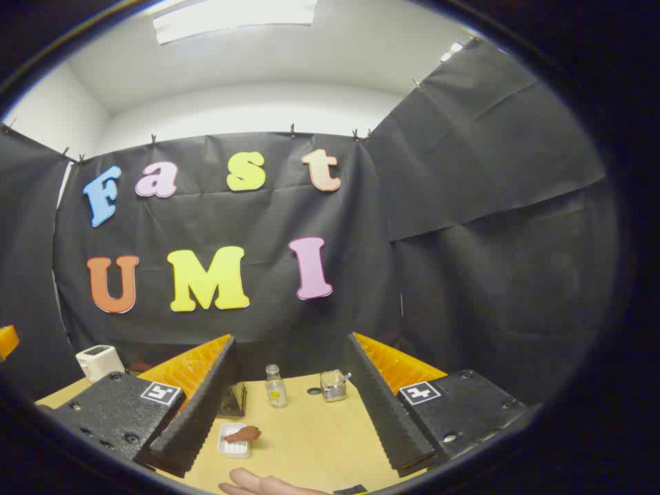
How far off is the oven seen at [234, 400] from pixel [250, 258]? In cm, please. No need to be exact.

About 63 centimetres

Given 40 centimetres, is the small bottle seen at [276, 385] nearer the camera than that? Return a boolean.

False

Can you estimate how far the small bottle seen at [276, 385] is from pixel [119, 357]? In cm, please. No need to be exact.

About 79 centimetres

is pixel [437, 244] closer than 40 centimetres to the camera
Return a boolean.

False

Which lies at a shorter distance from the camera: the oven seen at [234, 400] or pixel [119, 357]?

The oven seen at [234, 400]

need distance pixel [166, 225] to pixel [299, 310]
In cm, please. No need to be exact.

About 73 centimetres

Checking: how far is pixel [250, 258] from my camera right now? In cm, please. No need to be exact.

About 87 centimetres

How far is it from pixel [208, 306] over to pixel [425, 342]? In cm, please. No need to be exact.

About 95 centimetres

